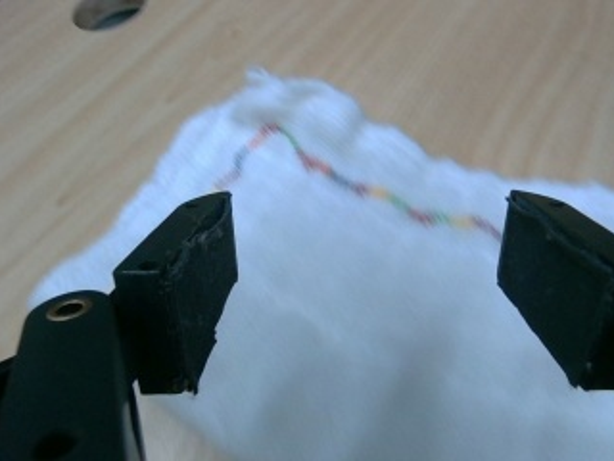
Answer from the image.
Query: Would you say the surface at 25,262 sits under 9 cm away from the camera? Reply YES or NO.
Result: NO
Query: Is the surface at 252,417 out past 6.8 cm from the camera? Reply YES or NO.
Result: YES
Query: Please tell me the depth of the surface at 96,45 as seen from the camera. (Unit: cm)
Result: 27.0 cm
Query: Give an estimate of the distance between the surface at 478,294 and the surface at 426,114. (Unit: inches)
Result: 3.7 in
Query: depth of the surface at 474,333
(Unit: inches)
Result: 5.8 in
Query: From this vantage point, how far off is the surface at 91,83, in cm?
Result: 25.2 cm
